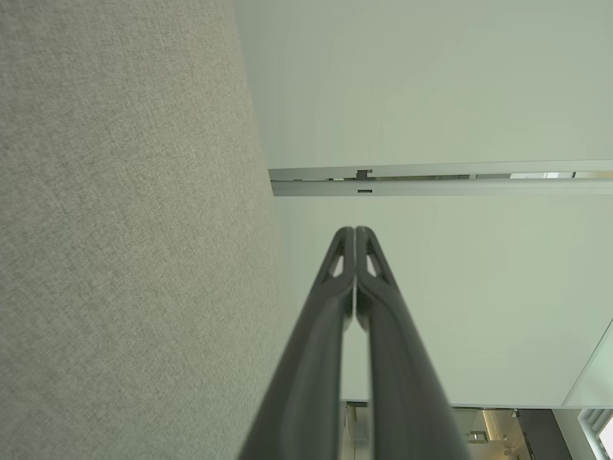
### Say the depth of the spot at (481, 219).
71.1 cm

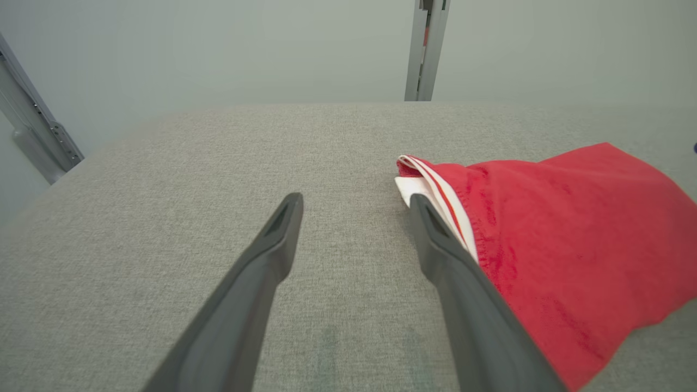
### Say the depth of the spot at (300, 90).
69.3 cm

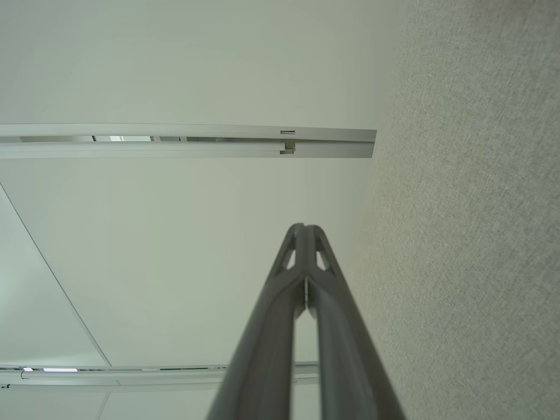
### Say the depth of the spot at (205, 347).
93.9 cm

